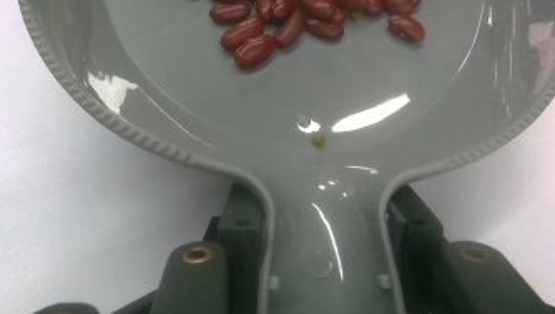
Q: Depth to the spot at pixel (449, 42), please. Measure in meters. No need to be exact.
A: Roughly 0.13 meters from the viewpoint.
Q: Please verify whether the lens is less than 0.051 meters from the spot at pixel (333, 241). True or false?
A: False
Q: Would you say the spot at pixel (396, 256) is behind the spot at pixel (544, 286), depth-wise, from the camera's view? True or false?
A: False
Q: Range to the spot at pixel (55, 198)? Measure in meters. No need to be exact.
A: The camera is 0.14 meters from the spot at pixel (55, 198).
